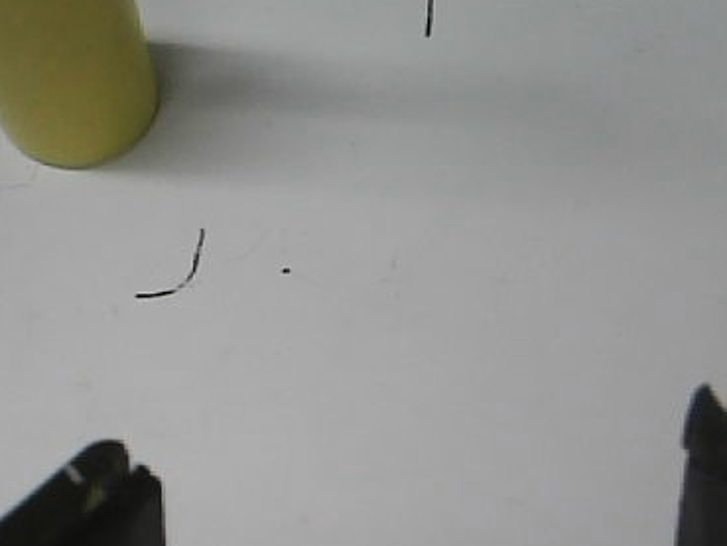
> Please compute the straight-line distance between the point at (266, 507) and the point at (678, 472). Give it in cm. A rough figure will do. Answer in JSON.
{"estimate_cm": 15}
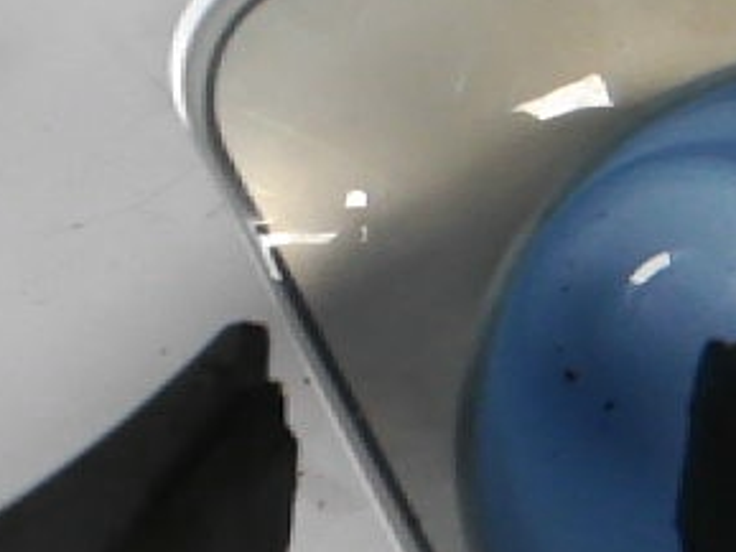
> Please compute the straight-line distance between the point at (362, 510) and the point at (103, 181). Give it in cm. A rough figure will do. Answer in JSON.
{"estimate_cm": 8}
